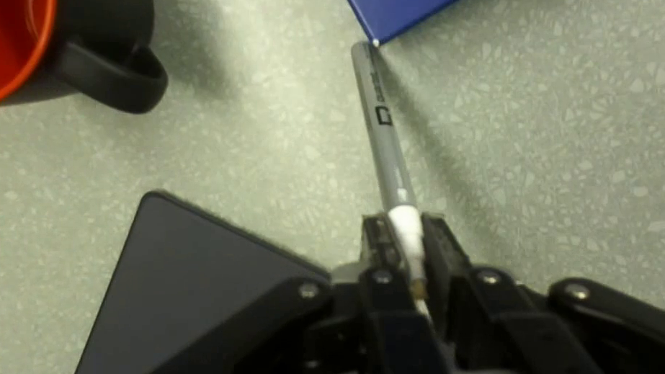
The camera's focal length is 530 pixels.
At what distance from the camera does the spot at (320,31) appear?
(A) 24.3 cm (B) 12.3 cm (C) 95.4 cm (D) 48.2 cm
(A)
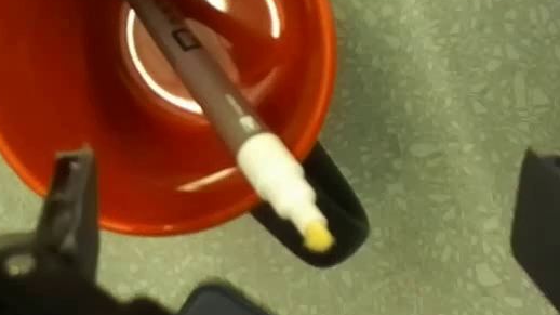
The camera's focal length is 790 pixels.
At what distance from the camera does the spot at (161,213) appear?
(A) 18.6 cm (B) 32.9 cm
(A)
